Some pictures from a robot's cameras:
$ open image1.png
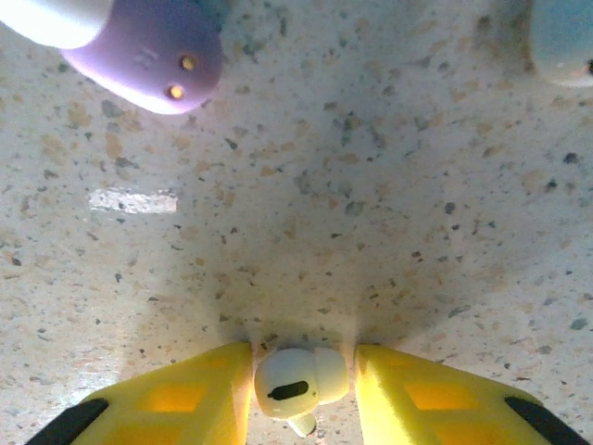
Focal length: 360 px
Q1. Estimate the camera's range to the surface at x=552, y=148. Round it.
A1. Somewhere near 6 cm.

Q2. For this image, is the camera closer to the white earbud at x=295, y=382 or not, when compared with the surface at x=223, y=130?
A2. no

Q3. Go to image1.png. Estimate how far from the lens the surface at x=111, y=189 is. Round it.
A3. Maybe 7 cm.

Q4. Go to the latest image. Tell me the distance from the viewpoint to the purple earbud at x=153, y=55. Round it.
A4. That's 4 cm.

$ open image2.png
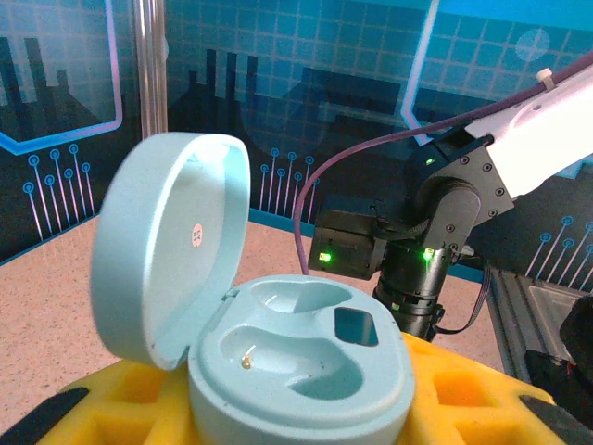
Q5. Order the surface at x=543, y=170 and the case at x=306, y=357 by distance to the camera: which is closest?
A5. the case at x=306, y=357

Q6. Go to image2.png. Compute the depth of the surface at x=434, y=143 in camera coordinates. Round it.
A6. 31 cm or so.

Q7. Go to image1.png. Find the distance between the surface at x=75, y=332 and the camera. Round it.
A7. It's about 9 cm away.

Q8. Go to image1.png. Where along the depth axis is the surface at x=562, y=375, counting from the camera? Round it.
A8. Around 9 cm.

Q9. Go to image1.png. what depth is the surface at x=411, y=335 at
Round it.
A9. Looks like 9 cm.

